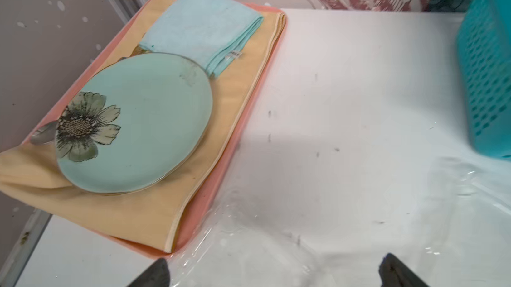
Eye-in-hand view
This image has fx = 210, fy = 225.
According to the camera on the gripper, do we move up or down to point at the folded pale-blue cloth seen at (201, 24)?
Up.
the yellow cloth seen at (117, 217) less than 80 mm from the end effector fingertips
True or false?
False.
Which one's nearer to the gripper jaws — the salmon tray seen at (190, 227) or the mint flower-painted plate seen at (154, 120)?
The salmon tray.
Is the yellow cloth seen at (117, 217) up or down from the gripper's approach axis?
Down.
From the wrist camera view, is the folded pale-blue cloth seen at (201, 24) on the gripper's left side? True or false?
True.
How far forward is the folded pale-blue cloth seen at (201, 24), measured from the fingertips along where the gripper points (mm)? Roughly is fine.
321 mm.
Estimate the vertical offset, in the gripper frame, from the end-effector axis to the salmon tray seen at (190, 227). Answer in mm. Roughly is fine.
Down: 77 mm.
